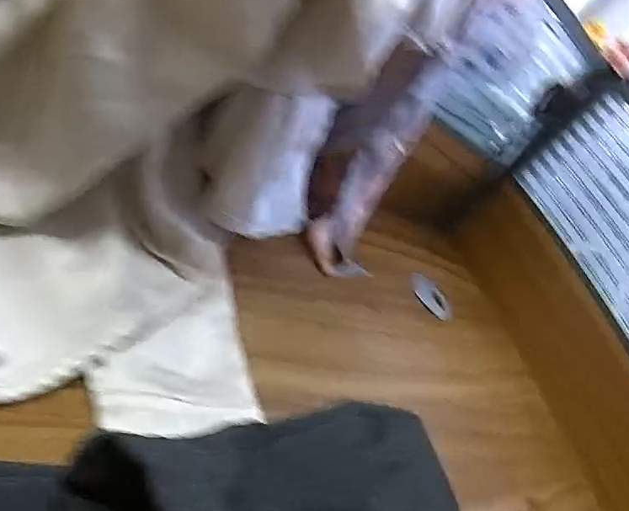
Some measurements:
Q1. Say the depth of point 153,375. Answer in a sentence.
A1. Along the camera's viewing axis, point 153,375 is 12.7 inches out.

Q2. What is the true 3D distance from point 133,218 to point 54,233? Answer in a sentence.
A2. Point 133,218 and point 54,233 sit about 2.5 inches from each other.

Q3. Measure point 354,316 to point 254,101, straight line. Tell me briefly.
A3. Straight-line distance, point 354,316 to point 254,101: 7.9 inches.

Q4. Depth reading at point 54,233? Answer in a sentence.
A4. The distance from the camera to point 54,233 is 13.4 inches.

